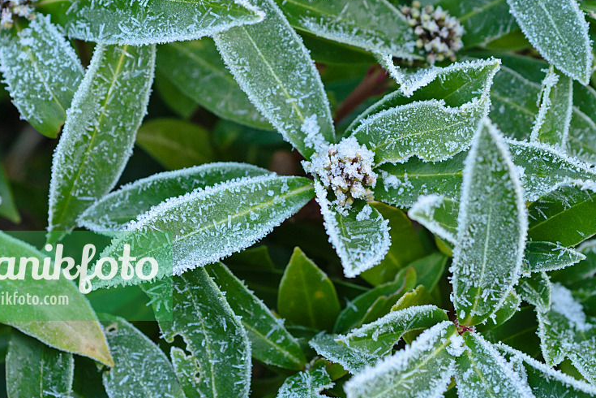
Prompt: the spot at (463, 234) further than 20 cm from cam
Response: Yes.

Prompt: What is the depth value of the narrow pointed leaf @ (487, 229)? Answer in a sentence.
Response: The depth is 28.6 cm.

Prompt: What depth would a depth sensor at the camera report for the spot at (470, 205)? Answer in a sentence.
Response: I'd say 28.0 cm.

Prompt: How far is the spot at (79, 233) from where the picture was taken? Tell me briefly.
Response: Depth: 34.3 cm.

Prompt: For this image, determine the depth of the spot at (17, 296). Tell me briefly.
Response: Maybe 31.1 cm.

